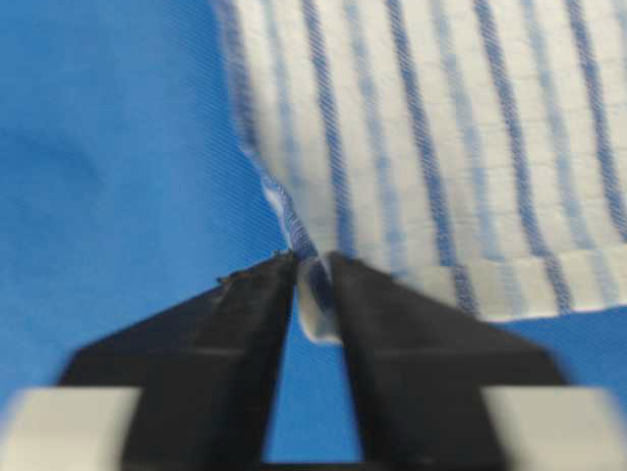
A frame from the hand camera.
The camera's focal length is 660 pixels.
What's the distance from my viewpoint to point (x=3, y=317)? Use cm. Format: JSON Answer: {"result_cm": 23.6}
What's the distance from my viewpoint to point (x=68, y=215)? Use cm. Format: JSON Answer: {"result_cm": 22.8}
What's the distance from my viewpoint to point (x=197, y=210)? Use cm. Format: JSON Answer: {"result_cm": 21.9}
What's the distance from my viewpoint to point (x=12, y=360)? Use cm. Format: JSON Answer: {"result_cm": 23.7}
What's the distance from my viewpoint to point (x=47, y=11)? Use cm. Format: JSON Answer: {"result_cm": 21.9}
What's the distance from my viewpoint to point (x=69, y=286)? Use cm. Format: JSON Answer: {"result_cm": 23.0}
